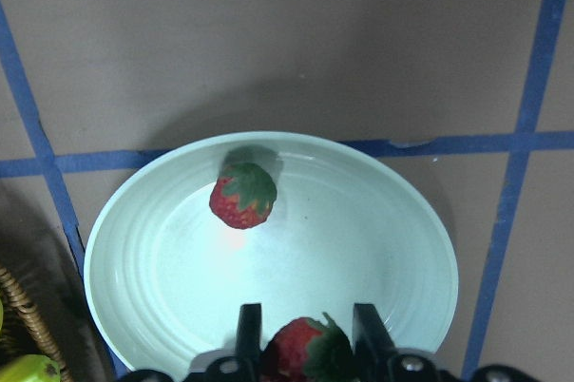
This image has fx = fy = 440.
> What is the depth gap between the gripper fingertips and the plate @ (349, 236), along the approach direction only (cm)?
8.1cm forward.
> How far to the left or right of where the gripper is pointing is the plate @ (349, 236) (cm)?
Roughly 2.5cm to the right.
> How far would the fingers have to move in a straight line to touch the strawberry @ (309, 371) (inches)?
Close to 1.0in.
